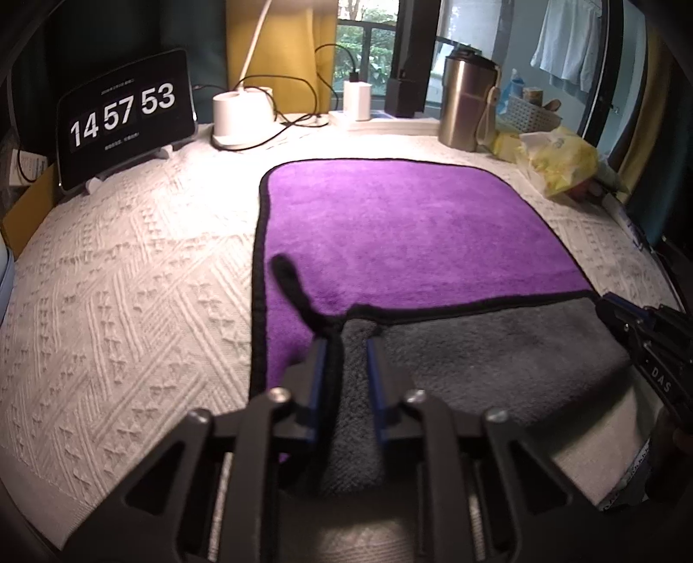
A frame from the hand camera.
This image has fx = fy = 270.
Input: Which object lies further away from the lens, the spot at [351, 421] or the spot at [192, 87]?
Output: The spot at [192, 87]
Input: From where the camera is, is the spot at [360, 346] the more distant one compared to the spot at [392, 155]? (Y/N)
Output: N
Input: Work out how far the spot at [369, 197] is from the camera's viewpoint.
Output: 23 cm
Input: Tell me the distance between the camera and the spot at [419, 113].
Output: 41 cm
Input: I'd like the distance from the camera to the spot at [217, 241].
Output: 18 cm
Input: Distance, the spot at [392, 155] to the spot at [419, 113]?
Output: 19 cm
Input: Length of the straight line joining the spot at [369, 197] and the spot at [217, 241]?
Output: 13 cm
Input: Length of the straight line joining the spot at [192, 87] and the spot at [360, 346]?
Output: 45 cm
